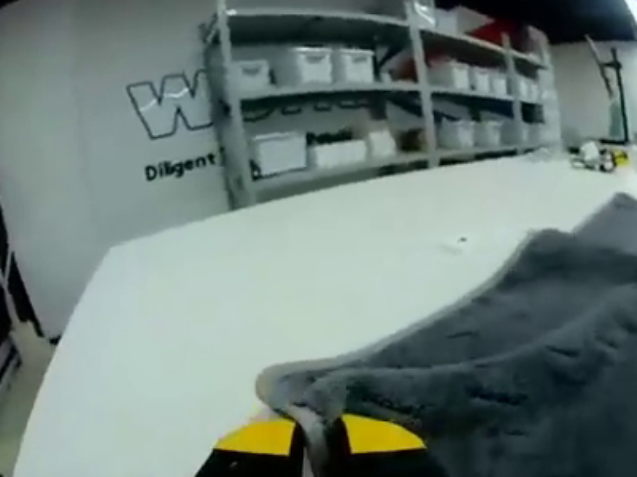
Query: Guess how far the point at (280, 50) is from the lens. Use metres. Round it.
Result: 2.42 metres
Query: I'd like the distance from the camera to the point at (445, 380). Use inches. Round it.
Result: 6 inches
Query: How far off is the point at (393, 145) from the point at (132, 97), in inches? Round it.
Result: 82 inches
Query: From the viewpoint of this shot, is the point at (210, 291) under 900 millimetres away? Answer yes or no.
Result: yes
